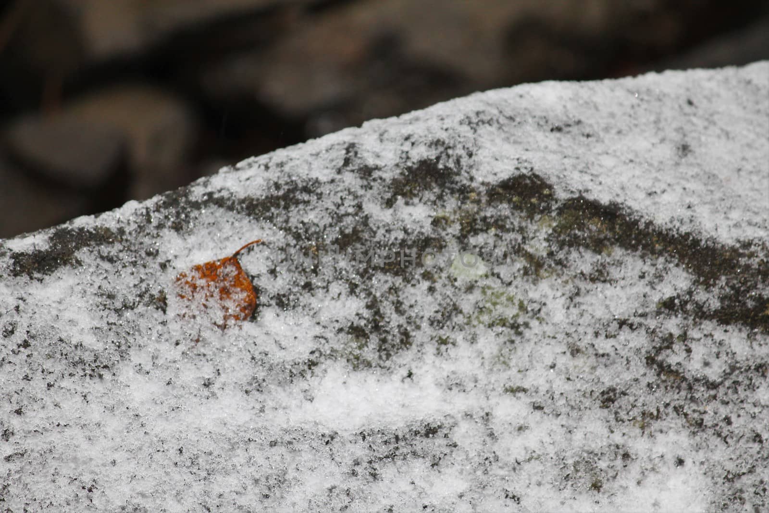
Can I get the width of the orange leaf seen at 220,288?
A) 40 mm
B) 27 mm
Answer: A
